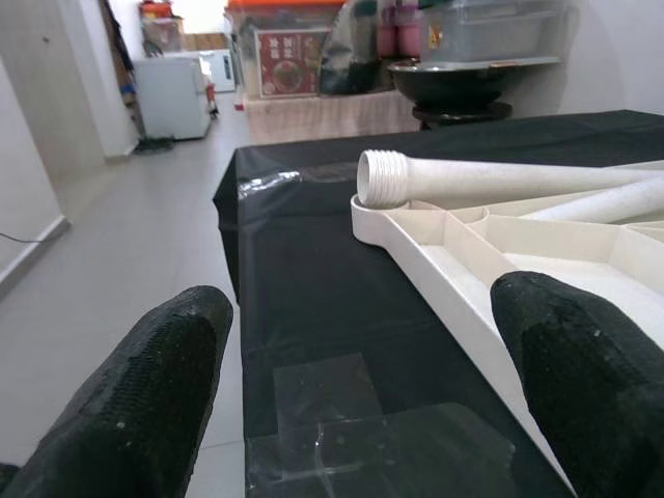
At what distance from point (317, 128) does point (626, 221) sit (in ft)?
3.343

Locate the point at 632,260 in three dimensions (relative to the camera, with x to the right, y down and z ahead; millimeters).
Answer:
(212, 9, 304)

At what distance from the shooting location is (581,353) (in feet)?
0.224

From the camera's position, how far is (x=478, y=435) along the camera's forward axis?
0.196 m

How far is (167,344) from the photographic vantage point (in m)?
0.073

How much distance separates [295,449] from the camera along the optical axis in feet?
0.653

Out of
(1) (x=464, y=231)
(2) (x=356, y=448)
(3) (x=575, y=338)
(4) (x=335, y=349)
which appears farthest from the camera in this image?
(1) (x=464, y=231)

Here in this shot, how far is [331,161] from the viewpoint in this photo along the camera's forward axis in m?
0.624

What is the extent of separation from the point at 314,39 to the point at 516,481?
1.231 meters

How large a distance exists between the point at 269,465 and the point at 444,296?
13.5 centimetres

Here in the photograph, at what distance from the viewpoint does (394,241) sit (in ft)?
1.072

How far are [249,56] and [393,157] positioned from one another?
1000 millimetres

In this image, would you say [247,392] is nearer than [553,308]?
No

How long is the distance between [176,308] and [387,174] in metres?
0.292

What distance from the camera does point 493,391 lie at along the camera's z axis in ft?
0.708

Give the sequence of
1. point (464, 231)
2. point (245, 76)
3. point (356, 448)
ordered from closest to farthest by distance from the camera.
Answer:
point (356, 448), point (464, 231), point (245, 76)

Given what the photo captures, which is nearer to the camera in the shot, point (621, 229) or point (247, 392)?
point (247, 392)

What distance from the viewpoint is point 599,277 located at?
0.309 metres

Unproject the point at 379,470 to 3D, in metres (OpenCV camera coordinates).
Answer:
(0.018, 0.098, 0.187)

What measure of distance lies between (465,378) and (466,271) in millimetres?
109

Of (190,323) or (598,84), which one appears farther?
(598,84)

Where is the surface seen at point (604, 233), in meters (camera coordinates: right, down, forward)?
(0.203, -0.011, 0.322)

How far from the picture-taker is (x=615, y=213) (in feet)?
1.201
